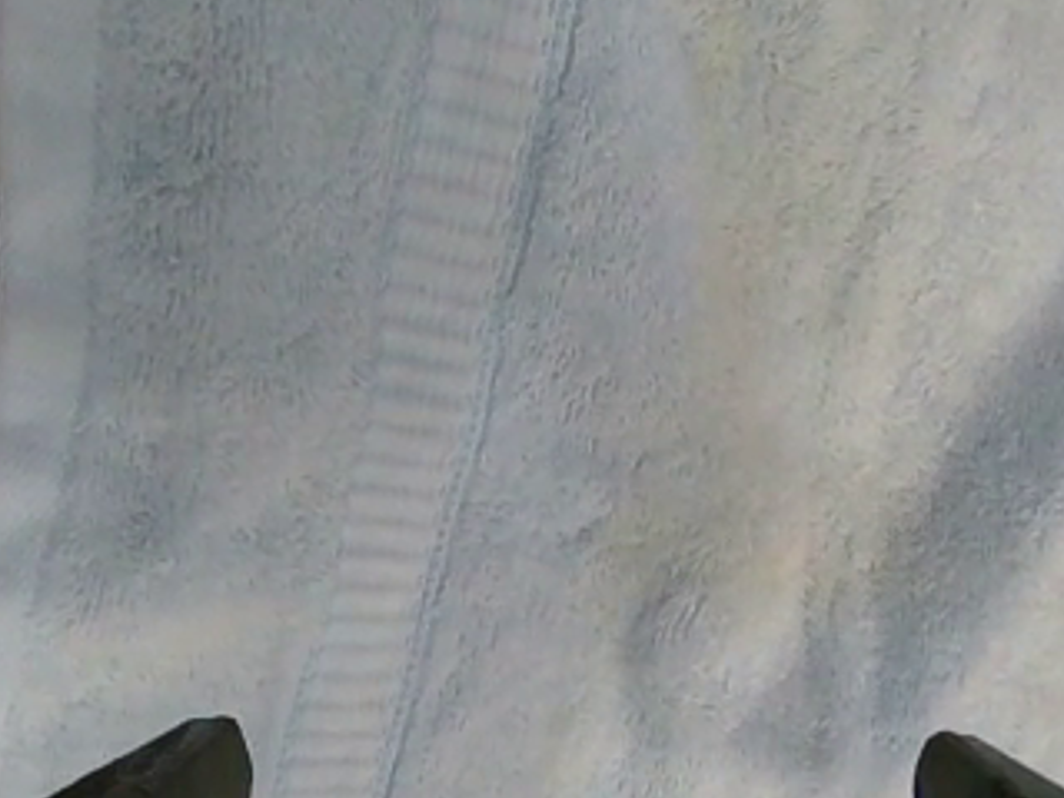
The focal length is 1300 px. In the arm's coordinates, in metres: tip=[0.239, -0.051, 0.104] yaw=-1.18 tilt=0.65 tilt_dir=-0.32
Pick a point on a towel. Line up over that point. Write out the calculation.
Towel: at (693, 290)
Where the gripper would land: (346, 504)
Offset right in the picture ≈ 0.066 m
Offset up in the picture ≈ 0.033 m
Picture right, in the arm's axes = (cos(yaw), sin(yaw)) = (cos(-1.18), sin(-1.18)) = (0.381, -0.925)
Picture up, in the arm's axes = (-sin(yaw), cos(yaw)) = (0.925, 0.381)
Move = offset right · picture right + offset up · picture up = 0.066 · (0.381, -0.925) + 0.033 · (0.925, 0.381) = (0.056, -0.048) m
Target = tip + move = (0.239, -0.051) + (0.056, -0.048) = (0.295, -0.099) m
Distance to move = √(0.056² + (-0.048)²) = 0.074 m
Lined up before moving (within 0.02 m)? 0.074 ≥ 0.02, so no
